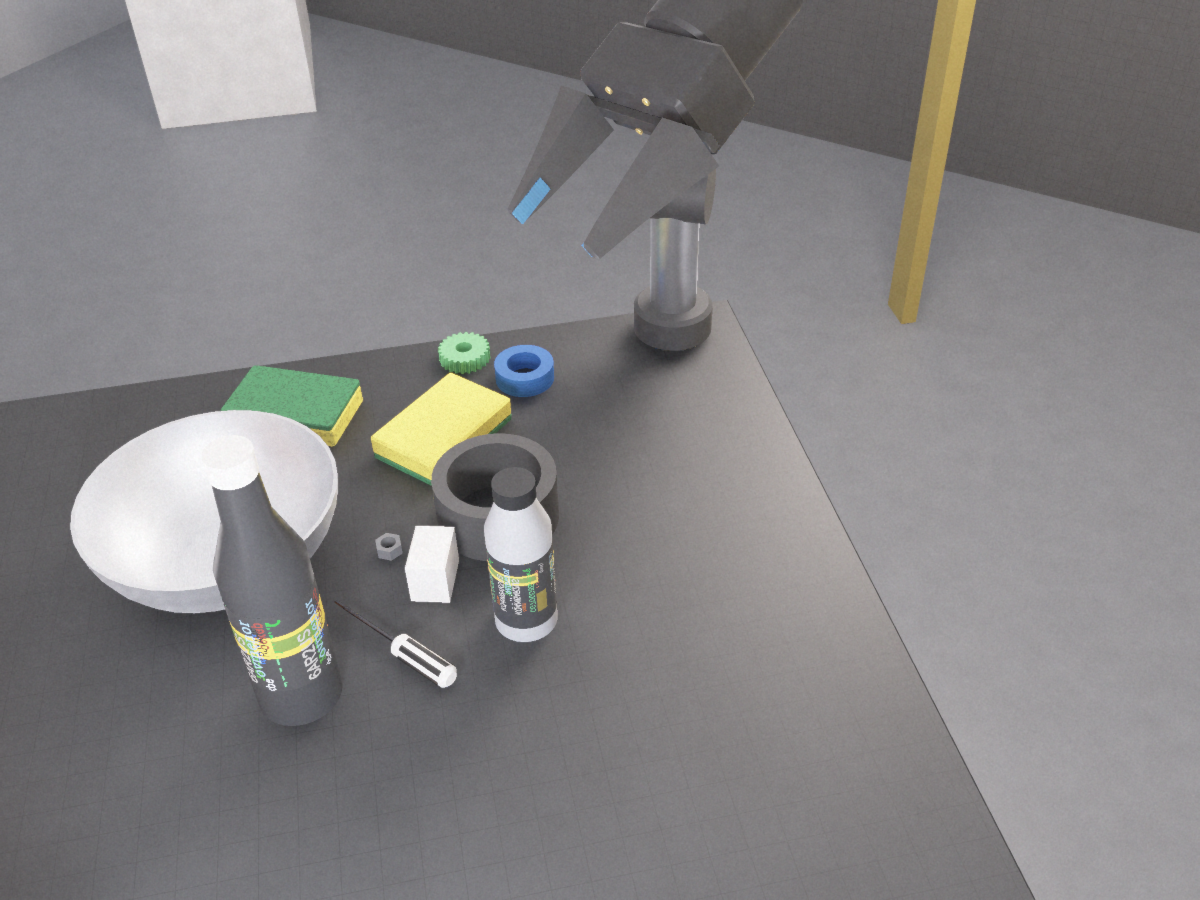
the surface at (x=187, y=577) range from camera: 944 mm
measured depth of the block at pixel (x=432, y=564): 899 mm
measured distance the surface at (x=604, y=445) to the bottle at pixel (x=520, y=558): 244 mm
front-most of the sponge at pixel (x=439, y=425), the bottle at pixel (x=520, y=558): the bottle
